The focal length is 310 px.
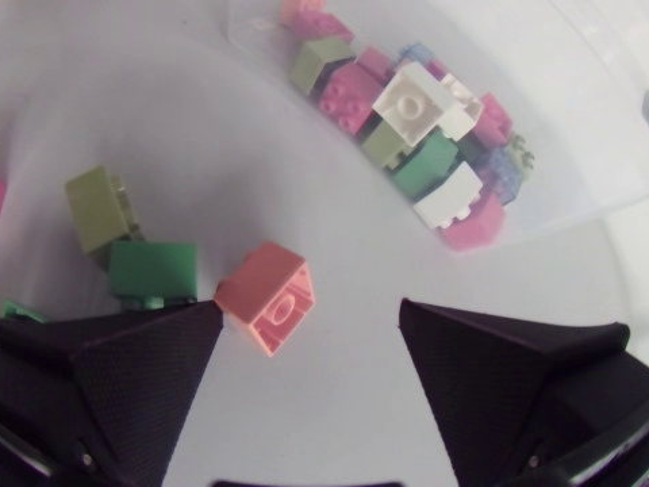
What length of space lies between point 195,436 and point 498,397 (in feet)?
0.371

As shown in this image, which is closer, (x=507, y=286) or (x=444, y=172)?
(x=444, y=172)

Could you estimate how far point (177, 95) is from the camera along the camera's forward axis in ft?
0.487

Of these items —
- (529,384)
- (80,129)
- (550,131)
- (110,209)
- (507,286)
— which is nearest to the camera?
(529,384)

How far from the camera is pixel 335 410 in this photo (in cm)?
12.8

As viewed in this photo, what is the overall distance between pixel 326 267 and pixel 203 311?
7.3 cm

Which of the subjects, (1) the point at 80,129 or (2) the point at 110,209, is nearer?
(2) the point at 110,209

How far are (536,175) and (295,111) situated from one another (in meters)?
0.139

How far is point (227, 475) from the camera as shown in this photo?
3.92 inches

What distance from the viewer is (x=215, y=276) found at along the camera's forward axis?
0.128 meters

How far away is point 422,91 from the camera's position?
12.8 centimetres

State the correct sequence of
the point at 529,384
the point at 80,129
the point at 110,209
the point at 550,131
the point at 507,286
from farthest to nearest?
the point at 550,131
the point at 507,286
the point at 80,129
the point at 110,209
the point at 529,384

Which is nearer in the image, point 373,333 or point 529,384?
point 529,384

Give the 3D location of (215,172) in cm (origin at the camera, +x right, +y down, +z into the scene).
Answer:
(-5.4, -3.5, 14.3)

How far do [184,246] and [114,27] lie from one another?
0.201 m

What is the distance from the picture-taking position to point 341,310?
14.6 centimetres

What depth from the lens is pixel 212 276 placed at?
128mm

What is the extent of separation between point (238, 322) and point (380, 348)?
78mm

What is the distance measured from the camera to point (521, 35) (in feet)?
1.087

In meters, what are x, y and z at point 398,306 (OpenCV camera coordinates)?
(0.039, 0.034, 0.159)

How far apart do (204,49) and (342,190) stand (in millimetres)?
136

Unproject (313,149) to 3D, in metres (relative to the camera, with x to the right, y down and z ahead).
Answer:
(-0.006, -0.054, 0.171)

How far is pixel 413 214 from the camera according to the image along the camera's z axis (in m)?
0.184
